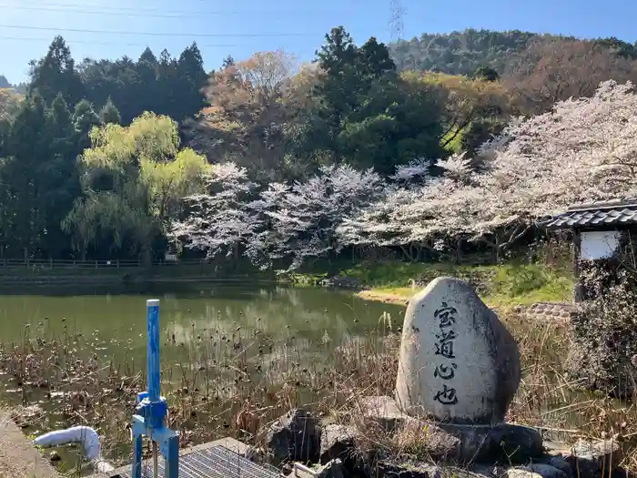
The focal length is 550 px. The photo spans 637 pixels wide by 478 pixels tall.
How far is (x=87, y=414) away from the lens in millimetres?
5652

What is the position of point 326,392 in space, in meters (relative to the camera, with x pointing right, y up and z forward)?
(0.08, -1.65, 5.93)

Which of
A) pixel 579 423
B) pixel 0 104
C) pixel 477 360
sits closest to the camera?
pixel 477 360

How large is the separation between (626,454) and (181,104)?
37.5 meters

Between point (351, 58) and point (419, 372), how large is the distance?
25.5m

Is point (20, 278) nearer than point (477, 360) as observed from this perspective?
No

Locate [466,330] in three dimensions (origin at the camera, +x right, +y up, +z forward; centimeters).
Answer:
(102, -63, 381)

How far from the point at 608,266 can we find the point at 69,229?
22.7 meters

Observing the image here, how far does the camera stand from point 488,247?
66.4ft

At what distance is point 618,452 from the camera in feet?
12.2

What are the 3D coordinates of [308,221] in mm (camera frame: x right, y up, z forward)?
(-445, 735, 23406)

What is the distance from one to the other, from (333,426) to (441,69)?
1763 inches

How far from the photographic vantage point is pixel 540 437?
3.84 metres

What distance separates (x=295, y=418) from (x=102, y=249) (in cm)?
2400

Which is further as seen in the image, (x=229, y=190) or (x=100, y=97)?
(x=100, y=97)

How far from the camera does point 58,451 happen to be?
4.78m

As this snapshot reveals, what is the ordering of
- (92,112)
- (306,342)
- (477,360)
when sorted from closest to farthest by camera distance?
(477,360) → (306,342) → (92,112)

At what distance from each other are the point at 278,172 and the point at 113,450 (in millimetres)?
21206

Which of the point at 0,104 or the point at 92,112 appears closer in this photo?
the point at 92,112

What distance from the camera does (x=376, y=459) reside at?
3.57 metres

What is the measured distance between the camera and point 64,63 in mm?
38094

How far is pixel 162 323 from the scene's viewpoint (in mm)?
11539

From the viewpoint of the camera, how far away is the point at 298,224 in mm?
23578
